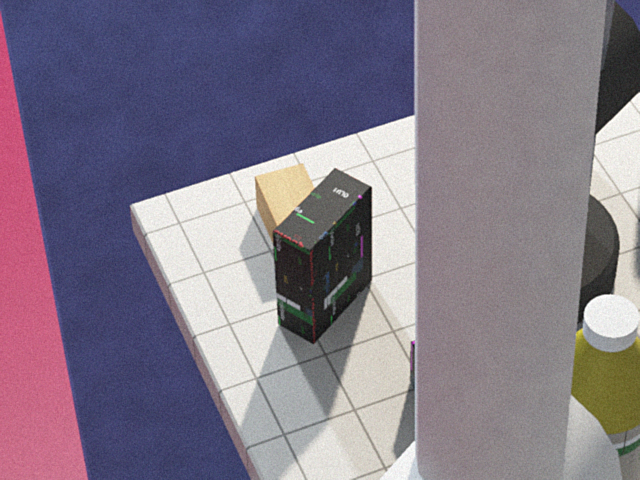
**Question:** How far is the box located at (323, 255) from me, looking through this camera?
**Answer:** The depth is 1.30 m.

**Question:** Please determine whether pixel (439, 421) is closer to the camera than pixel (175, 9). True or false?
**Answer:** True.

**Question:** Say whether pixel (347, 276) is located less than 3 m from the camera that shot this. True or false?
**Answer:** True.

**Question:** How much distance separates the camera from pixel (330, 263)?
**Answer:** Estimated at 1.31 m.

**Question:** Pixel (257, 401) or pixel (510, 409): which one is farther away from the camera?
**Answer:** Looks like pixel (257, 401).

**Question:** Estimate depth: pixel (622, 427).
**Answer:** Maybe 1.17 m.

